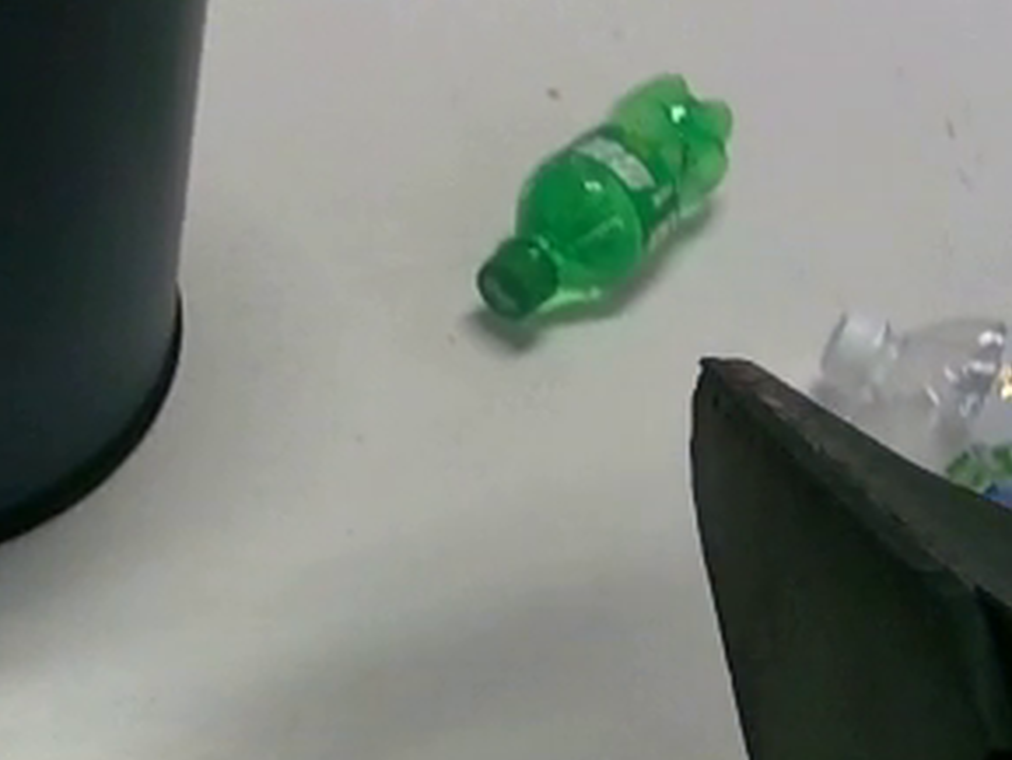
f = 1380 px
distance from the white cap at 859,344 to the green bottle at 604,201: 4.8 inches
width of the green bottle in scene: 2.3 inches
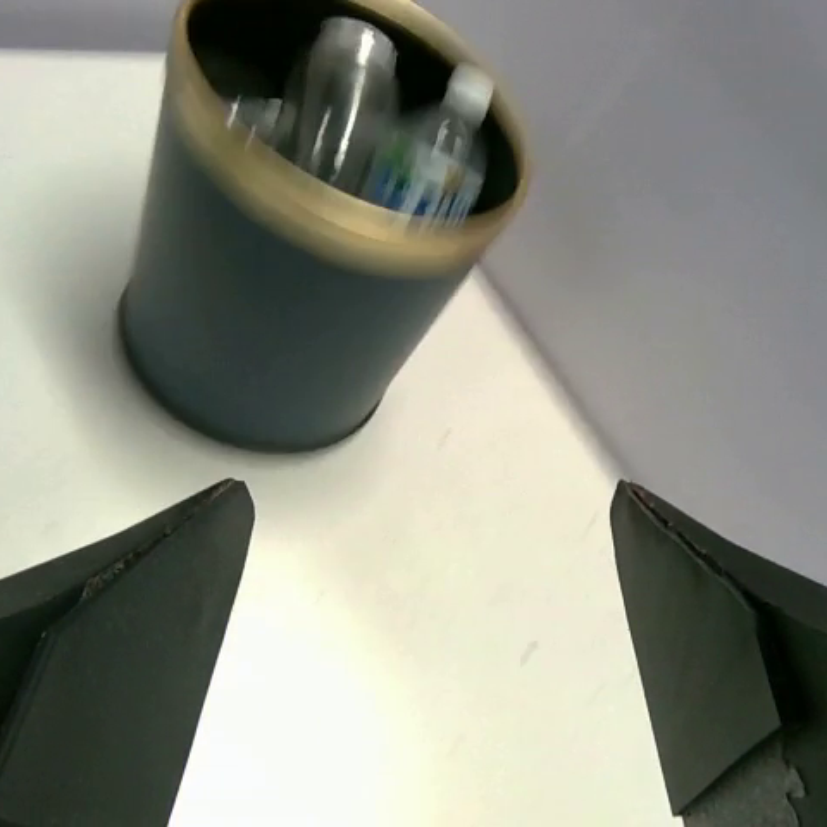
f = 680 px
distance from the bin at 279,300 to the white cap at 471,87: 7.6 inches
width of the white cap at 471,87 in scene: 1.2 inches
